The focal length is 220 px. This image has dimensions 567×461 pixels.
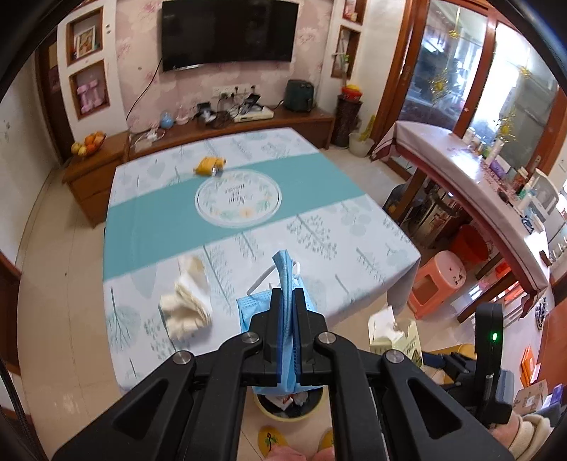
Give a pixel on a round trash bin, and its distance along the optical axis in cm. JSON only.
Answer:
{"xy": [289, 408], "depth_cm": 65.7}

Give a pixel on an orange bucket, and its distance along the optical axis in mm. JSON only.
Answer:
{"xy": [468, 244], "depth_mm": 1128}

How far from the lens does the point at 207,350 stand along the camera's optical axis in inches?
11.19

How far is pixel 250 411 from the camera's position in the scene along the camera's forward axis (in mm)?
690

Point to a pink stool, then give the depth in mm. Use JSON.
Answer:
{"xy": [438, 284], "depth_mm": 873}

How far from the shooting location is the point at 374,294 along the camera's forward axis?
41.3cm

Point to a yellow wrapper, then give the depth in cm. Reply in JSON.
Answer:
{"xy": [209, 166], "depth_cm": 52.8}

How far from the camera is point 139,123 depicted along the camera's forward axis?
1.27m

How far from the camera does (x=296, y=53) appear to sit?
4.763ft

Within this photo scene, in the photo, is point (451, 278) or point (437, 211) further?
point (437, 211)

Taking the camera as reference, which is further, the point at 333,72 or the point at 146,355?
the point at 333,72

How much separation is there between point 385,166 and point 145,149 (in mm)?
2208

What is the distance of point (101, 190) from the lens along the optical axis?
1039 millimetres

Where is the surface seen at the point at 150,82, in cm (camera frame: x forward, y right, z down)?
(107.6, -98.3, -117.2)

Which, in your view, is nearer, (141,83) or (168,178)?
(168,178)

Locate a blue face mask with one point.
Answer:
(284,280)

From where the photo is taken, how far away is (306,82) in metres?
1.57

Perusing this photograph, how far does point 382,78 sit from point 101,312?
9.454ft

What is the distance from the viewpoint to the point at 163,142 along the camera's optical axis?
4.030 feet

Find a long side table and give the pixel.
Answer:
[471, 184]

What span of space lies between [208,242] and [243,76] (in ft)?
5.72

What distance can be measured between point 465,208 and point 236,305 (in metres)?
1.03

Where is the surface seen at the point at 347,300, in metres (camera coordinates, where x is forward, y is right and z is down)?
(0.362, 0.113, 0.105)
